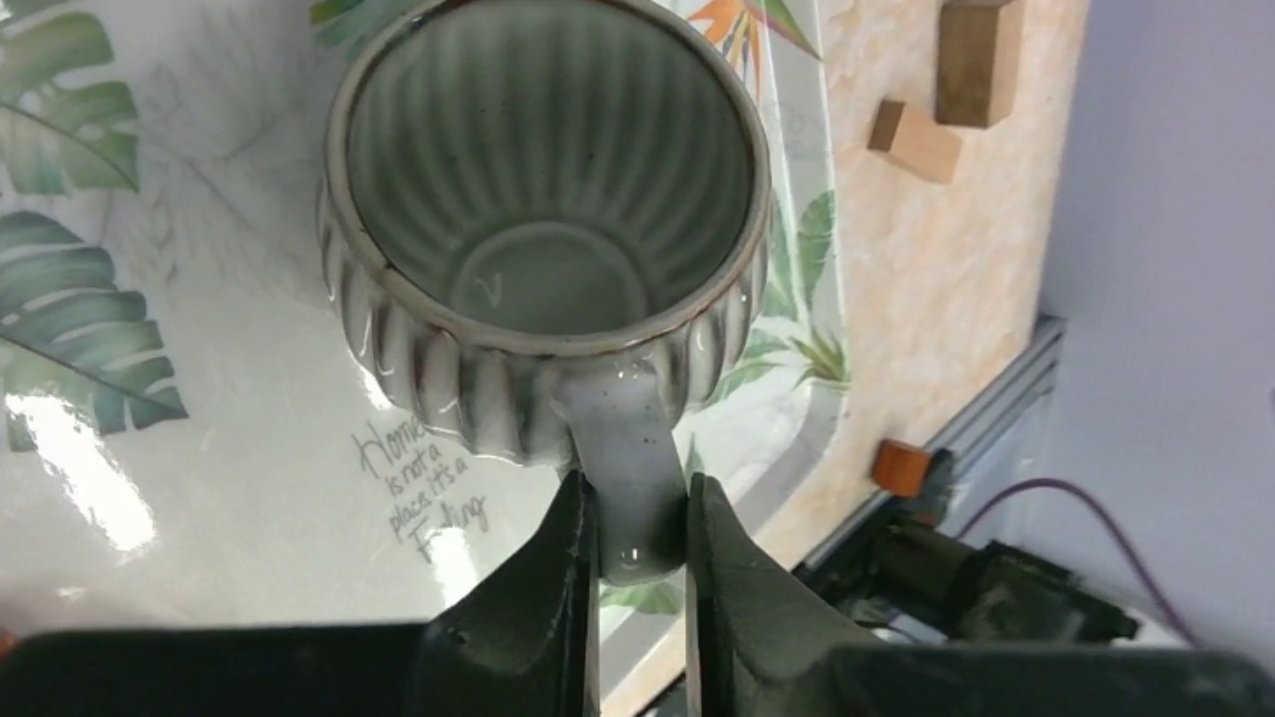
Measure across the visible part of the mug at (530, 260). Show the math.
Actual size ~ 8.6 cm
Opposite edges: (319, 198), (750, 325)
Size in pixels = sqrt((750 - 319)**2 + (325 - 198)**2) = 449 px
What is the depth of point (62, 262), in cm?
15.8
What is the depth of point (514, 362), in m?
0.134
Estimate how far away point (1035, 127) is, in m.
0.510
